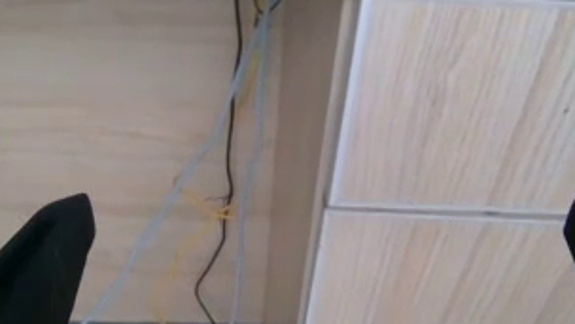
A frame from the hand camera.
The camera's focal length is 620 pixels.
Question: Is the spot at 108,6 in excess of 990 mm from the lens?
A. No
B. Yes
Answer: A.

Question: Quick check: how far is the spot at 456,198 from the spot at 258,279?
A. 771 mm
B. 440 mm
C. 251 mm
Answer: A.

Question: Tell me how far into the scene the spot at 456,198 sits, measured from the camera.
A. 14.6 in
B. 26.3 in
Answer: A.

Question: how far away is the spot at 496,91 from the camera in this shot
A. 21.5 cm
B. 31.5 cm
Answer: B.

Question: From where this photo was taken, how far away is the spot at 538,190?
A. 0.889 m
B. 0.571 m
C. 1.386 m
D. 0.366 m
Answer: D.

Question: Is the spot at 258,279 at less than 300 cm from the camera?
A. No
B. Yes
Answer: B.

